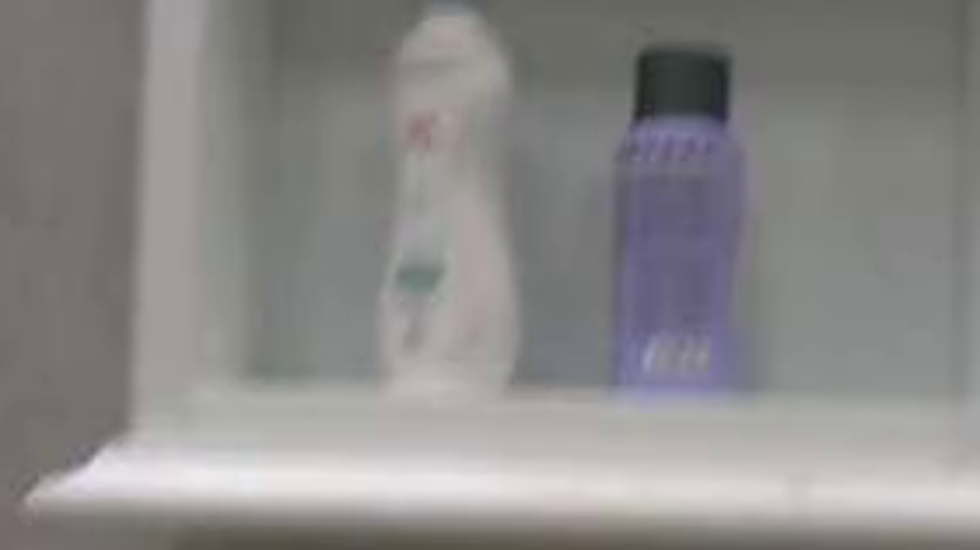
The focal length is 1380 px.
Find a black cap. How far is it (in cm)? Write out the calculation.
Pixel: (680, 78)
Edges: (635, 81), (729, 85)
Size in the image = √((729 - 635)² + (85 - 81)²) = 94 px
Physical size ≈ 3.3 cm
Depth = focal length · physical size / size in the image = 1380 · 3.3 / 94 = 48.4 cm
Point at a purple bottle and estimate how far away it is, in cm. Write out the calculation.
Pixel: (680, 176)
Edges: (616, 219), (738, 221)
Size in the image = √((738 - 616)² + (221 - 219)²) = 122 px
Physical size ≈ 4.2 cm
Depth = focal length · physical size / size in the image = 1380 · 4.2 / 122 = 47.5 cm
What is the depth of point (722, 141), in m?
0.472
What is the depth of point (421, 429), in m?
0.429
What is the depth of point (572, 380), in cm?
53.2
